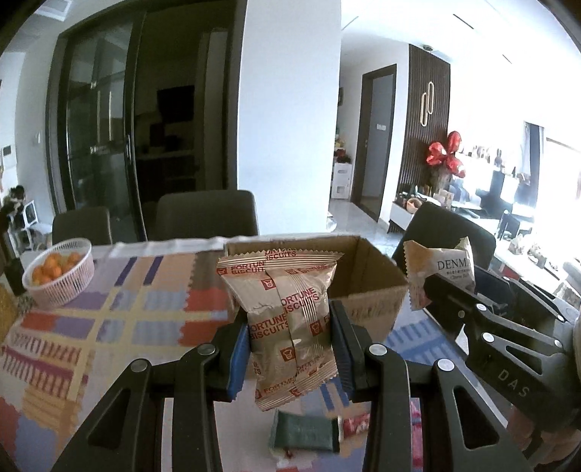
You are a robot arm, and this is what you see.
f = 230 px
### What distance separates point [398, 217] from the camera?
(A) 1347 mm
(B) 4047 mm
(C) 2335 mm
C

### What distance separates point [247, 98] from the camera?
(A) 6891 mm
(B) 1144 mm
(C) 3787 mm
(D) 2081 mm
B

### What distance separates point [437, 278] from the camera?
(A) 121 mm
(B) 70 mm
A

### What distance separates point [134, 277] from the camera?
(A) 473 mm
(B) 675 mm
A

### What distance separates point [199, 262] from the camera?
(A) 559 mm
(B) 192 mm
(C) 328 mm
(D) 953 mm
A

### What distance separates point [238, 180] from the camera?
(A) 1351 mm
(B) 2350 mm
A

